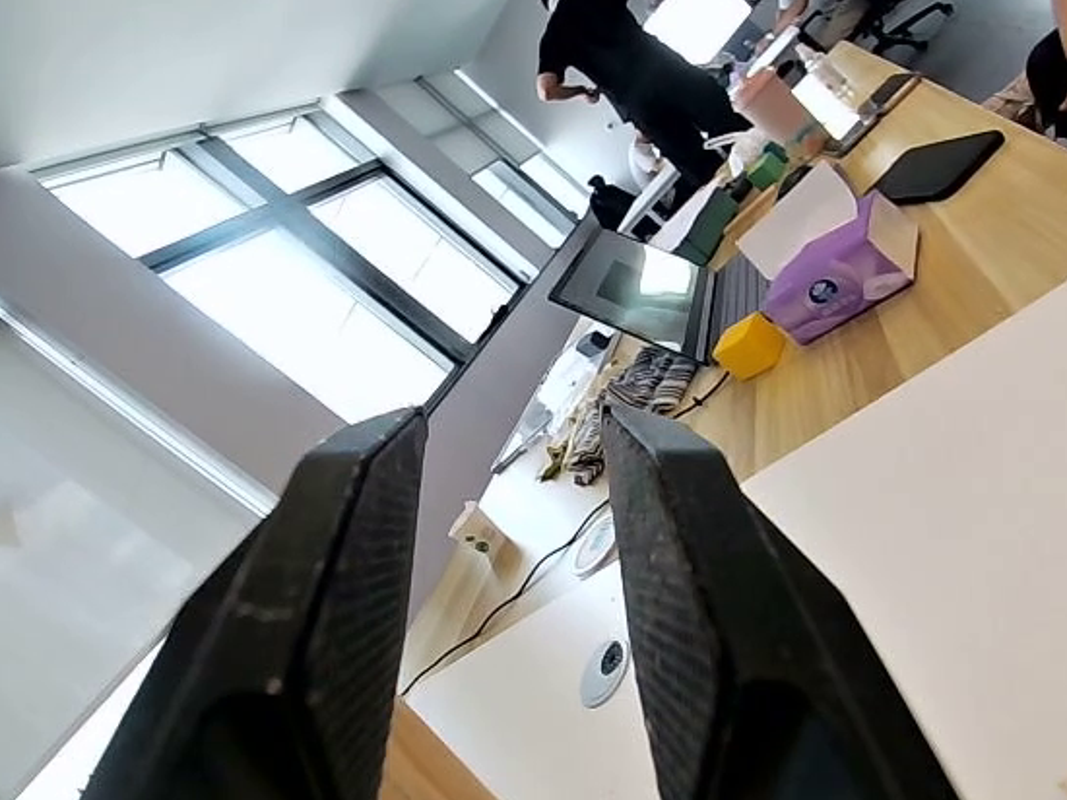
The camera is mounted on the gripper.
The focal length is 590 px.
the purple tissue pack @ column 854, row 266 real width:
0.080 m
